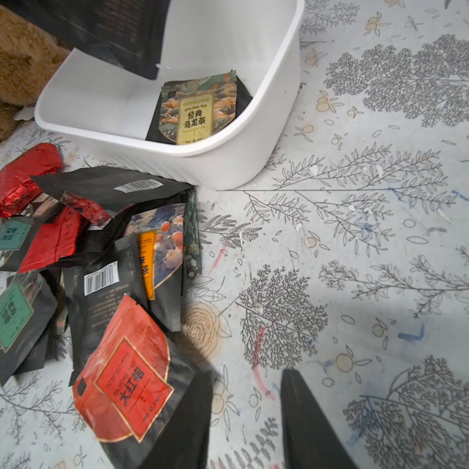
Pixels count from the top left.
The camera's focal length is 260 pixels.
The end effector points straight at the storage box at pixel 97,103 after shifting 17.3 centimeters to the left and 7.9 centimeters up.
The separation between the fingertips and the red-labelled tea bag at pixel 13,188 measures 33.7 centimeters.
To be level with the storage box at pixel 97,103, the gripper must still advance 26.7 centimeters.
